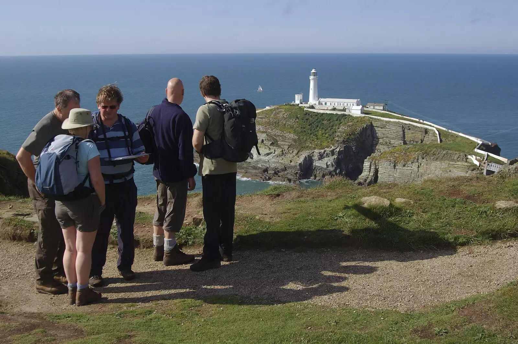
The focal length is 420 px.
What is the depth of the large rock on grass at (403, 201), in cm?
810.2
